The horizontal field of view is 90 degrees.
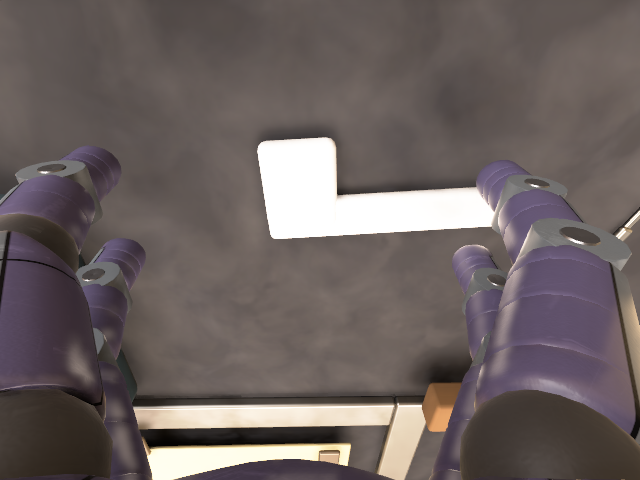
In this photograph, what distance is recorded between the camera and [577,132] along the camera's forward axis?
6.65 inches

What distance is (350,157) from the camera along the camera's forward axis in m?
0.172

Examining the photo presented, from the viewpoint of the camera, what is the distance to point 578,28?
0.474 feet

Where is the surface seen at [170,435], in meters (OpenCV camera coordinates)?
(-0.144, 0.188, 0.309)

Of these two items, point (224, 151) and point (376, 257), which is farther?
point (376, 257)

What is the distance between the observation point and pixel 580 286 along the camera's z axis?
63 millimetres

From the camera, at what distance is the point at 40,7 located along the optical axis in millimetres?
134

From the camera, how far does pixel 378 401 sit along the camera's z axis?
0.280 meters

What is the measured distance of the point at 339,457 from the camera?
0.301m

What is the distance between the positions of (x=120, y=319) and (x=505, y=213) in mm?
145

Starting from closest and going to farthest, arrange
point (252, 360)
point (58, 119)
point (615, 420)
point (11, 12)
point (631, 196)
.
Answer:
point (615, 420) → point (11, 12) → point (58, 119) → point (631, 196) → point (252, 360)

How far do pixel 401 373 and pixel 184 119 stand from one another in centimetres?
24.7

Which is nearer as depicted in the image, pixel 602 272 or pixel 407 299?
pixel 602 272

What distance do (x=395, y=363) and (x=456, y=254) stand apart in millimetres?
137

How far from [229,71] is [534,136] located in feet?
0.518

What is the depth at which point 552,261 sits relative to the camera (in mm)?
71

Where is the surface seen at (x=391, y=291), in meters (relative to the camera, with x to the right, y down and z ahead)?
(0.050, 0.036, 0.223)

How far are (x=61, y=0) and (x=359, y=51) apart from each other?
12.6 centimetres

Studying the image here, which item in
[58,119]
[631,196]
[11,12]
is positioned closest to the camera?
[11,12]

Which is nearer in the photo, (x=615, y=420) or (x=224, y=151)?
(x=615, y=420)

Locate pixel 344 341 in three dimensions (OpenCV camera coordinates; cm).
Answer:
(1.9, 7.8, 24.8)

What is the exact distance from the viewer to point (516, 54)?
0.149m

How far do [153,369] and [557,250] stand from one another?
0.281 meters
